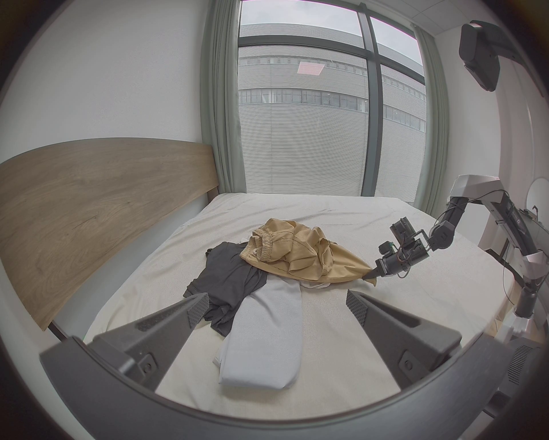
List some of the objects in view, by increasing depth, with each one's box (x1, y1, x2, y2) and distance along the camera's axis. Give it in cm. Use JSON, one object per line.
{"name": "light gray folded pants", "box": [214, 274, 303, 389], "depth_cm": 23.6}
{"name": "black cloth garment", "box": [184, 242, 267, 336], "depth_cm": 37.8}

